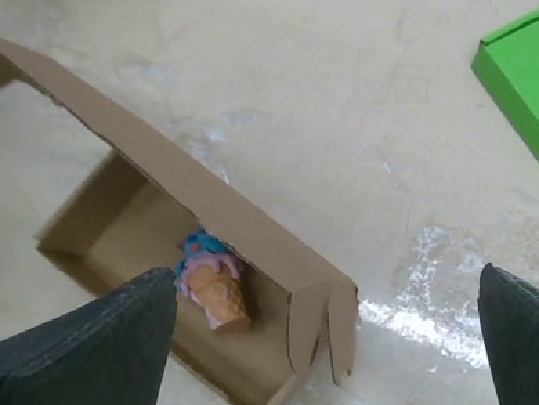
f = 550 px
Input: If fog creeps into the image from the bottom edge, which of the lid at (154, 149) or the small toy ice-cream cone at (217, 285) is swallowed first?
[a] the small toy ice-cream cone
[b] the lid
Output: [a]
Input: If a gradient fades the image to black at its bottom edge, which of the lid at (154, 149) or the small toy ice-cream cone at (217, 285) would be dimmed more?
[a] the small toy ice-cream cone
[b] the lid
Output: [a]
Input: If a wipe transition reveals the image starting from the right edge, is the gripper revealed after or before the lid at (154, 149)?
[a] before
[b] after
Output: [a]
